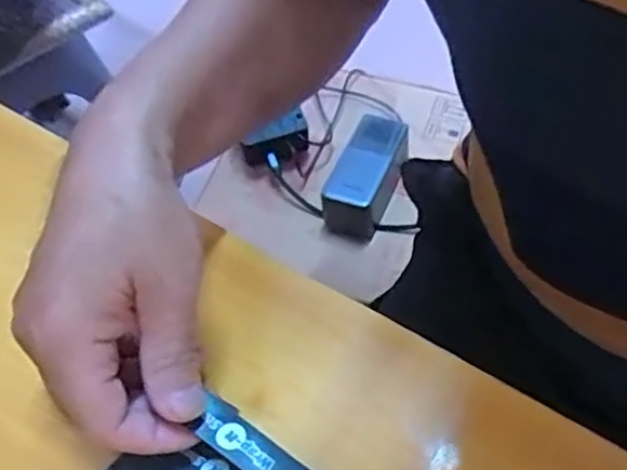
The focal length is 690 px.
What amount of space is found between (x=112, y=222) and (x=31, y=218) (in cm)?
31.7

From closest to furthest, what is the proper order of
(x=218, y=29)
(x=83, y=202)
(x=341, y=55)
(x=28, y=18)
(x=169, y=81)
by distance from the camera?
(x=83, y=202)
(x=169, y=81)
(x=218, y=29)
(x=341, y=55)
(x=28, y=18)

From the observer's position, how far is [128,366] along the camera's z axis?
32.1cm

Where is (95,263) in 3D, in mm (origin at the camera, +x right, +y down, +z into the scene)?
(-83, 13, 296)

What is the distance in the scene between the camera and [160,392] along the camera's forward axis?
31.1 cm

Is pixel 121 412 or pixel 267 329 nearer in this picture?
pixel 121 412

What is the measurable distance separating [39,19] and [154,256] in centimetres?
59.4

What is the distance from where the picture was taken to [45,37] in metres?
0.834

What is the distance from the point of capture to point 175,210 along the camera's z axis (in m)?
0.316

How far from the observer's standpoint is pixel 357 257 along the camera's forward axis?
725mm

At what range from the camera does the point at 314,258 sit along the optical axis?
0.746 m

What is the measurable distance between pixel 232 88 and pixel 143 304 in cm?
13.0

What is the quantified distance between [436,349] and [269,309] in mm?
95

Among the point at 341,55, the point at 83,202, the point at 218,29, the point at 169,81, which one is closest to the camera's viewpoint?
the point at 83,202

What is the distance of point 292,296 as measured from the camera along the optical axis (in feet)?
1.288

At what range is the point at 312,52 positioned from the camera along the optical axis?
424mm

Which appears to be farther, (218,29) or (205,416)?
(218,29)

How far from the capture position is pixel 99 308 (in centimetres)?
29.7

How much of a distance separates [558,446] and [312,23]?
272 millimetres

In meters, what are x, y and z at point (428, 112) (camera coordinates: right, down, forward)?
(0.141, -0.144, 0.836)

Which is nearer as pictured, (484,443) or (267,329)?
(484,443)

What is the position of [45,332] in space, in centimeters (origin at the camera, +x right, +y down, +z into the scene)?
(-10.1, 4.0, 29.1)

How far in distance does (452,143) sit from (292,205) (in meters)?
0.205
